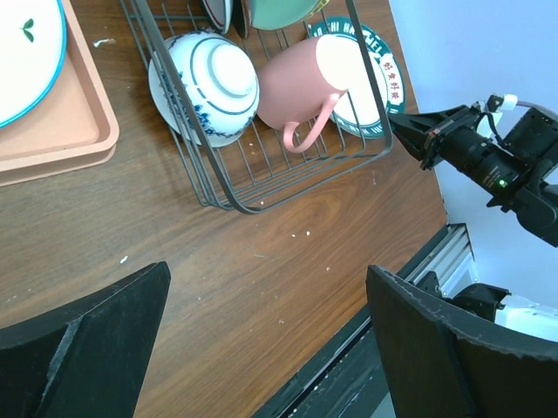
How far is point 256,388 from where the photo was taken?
0.395 m

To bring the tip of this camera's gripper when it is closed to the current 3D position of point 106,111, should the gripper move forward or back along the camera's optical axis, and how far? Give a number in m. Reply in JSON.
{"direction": "forward", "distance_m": 0.134}

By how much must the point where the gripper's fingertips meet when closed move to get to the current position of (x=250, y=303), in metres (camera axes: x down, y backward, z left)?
(0.084, -0.252, 0.032)

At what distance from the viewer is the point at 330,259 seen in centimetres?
49.6

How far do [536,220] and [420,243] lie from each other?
0.246 meters

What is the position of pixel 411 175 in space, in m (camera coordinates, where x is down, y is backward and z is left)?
(-0.072, -0.669, -0.249)

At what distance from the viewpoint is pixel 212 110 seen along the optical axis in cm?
31.4

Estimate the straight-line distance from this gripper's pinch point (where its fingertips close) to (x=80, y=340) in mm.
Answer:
78

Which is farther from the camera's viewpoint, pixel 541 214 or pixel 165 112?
pixel 541 214

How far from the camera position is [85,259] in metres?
0.295

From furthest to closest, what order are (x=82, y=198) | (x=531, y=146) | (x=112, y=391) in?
(x=531, y=146)
(x=82, y=198)
(x=112, y=391)

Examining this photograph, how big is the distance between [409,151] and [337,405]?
1.300ft

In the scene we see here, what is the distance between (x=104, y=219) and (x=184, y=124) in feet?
0.372

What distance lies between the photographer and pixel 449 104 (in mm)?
728

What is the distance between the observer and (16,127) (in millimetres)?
256

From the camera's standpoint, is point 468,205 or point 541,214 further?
point 468,205

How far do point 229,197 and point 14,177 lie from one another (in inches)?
6.50

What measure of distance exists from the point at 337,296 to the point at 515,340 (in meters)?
0.445

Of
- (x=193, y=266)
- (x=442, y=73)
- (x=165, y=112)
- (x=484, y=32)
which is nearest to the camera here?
(x=165, y=112)

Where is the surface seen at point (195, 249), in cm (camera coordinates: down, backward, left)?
(4.0, -36.2, 9.5)

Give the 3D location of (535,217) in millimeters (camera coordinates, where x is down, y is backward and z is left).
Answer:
(7, -435, -325)

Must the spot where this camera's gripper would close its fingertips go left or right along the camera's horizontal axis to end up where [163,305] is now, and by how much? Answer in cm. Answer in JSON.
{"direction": "left", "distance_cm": 4.3}

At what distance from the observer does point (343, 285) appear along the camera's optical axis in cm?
50.8

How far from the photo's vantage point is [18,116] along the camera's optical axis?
0.796 feet

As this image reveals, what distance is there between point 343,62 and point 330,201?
0.689 ft

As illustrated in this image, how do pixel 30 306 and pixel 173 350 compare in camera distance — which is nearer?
pixel 30 306

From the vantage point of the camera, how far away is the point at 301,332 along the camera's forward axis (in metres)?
0.448
